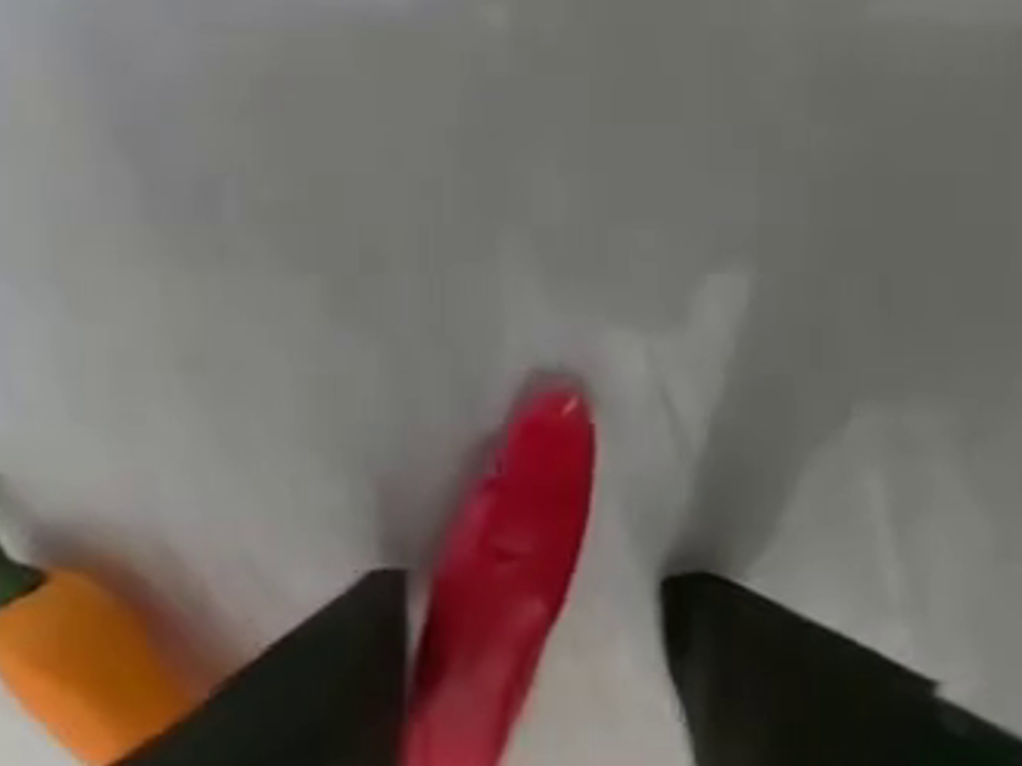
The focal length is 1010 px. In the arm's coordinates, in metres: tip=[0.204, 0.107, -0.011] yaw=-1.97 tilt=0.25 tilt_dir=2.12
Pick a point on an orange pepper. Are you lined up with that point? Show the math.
Orange pepper: at (70, 658)
Spot straight below the gripper: (559, 623)
Error right in the picture ≈ -0.052 m
Error up in the picture ≈ -0.001 m
Picture right, in the arm's axes = (cos(yaw), sin(yaw)) = (cos(-1.97), sin(-1.97)) = (-0.389, -0.921)
Picture up, in the arm's axes = (-sin(yaw), cos(yaw)) = (0.921, -0.389)
Move = error right * picture right + error up * picture up = -0.052 * (-0.389, -0.921) + (-0.001) * (0.921, -0.389) = (0.019, 0.048) m
New position = tip + move = (0.204, 0.107) + (0.019, 0.048) = (0.223, 0.155) m
Distance to move = sqrt(0.019^2 + 0.048^2) = 0.052 m
Lined up (within 0.02 m)? 0.052 >= 0.02, so no
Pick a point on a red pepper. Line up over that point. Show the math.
Red pepper: at (506, 614)
Spot straight below the gripper: (559, 623)
Error right in the picture ≈ -0.005 m
Error up in the picture ≈ 0.010 m
Picture right, in the arm's axes = (cos(yaw), sin(yaw)) = (cos(-1.97), sin(-1.97)) = (-0.389, -0.921)
Picture up, in the arm's axes = (-sin(yaw), cos(yaw)) = (0.921, -0.389)
Move = error right * picture right + error up * picture up = -0.005 * (-0.389, -0.921) + 0.010 * (0.921, -0.389) = (0.011, 0.001) m
New position = tip + move = (0.204, 0.107) + (0.011, 0.001) = (0.215, 0.108) m
Distance to move = sqrt(0.011^2 + 0.001^2) = 0.011 m
Lined up to begin with (within 0.02 m)? 0.011 < 0.02, so yes
